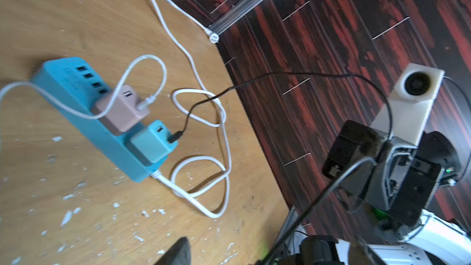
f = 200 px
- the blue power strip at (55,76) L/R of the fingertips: left
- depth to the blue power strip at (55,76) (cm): 21.2
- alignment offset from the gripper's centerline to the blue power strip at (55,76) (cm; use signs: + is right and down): [-22.5, -4.3]
